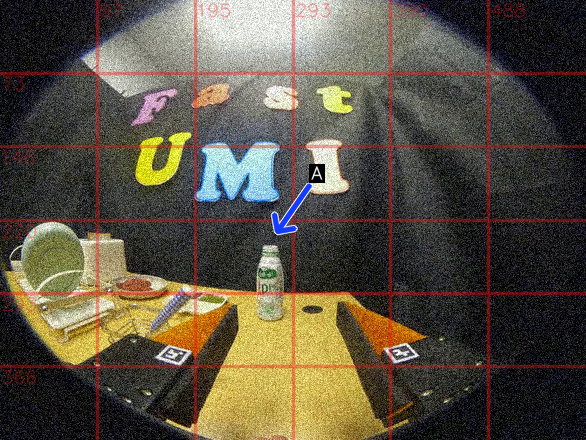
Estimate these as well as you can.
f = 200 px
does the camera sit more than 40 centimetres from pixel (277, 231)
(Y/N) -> Y
